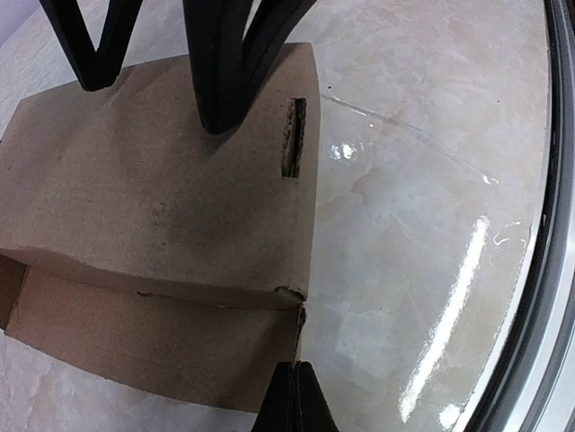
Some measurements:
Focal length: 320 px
The bench seen at 404,270 or the paper box seen at 163,198, farther from camera? Tell me briefly.
=> That would be the bench.
Compare the point at 339,120 with the point at 89,115: which one is closer to the camera? Tell me briefly.
=> Going with the point at 89,115.
distance camera the point at 308,99
Tell me briefly.
=> I'd estimate 10.3 centimetres.
The point at 159,175 is how far from the camera? Tell me briefly.
=> I'd say 9.8 centimetres.
When you look at this photo, can you tell me which of the two, the point at 238,290 or the point at 507,170, is positioned farther away from the camera that took it? Tell me briefly.
=> The point at 507,170 is farther.
Can you tell how far the point at 296,214 is from the camera? Tell me briefly.
=> 8.9 centimetres, roughly.
